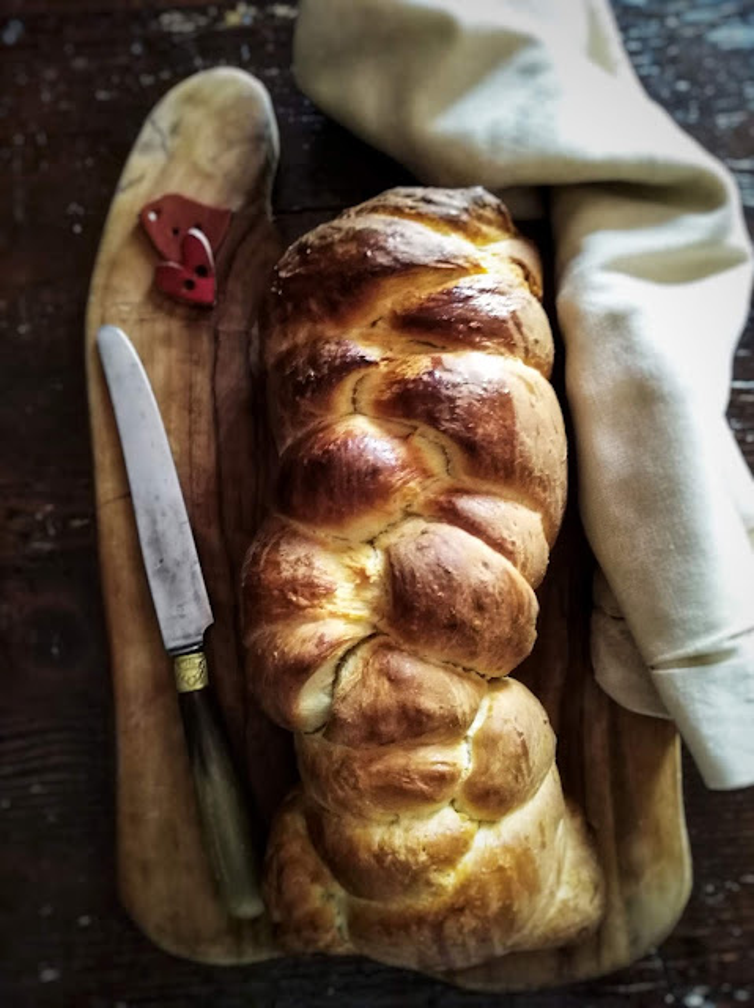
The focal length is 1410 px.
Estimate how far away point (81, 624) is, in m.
0.623
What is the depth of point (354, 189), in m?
0.627
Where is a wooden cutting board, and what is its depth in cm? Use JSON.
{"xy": [225, 515], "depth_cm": 60.0}
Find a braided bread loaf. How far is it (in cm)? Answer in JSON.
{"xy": [413, 592], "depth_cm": 50.8}
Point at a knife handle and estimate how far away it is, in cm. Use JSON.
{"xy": [219, 793], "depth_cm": 56.6}
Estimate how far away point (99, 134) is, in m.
0.648
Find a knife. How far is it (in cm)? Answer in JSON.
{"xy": [183, 619], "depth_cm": 57.6}
